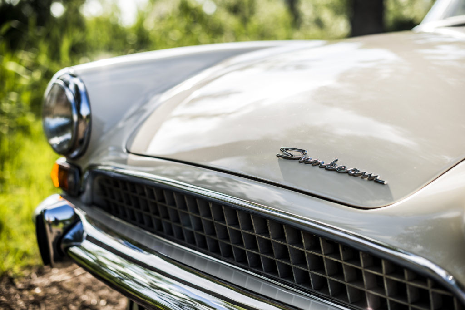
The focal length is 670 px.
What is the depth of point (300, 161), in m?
1.099
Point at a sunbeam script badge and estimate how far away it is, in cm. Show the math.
Position in the image: (327, 166)
Opposite edges: (281, 151), (387, 182)
Size in the image = sqrt((387 - 281)**2 + (182 - 151)**2) = 110 px
Physical size ~ 17.7 cm
Distance = focal length * physical size / size in the image = 670 * 17.7 / 110 = 107.8 cm
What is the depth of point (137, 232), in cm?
129.9
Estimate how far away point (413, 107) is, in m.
1.119
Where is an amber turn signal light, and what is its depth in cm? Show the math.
Position in the image: (66, 176)
Opposite edges: (56, 161), (77, 194)
Size in the image = sqrt((77 - 56)**2 + (194 - 161)**2) = 39 px
Physical size ~ 8.5 cm
Distance = focal length * physical size / size in the image = 670 * 8.5 / 39 = 146.0 cm
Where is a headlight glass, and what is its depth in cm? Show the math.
Position in the image: (66, 115)
Opposite edges: (65, 71), (70, 157)
Size in the image = sqrt((70 - 65)**2 + (157 - 71)**2) = 86 px
Physical size ~ 18.2 cm
Distance = focal length * physical size / size in the image = 670 * 18.2 / 86 = 141.8 cm
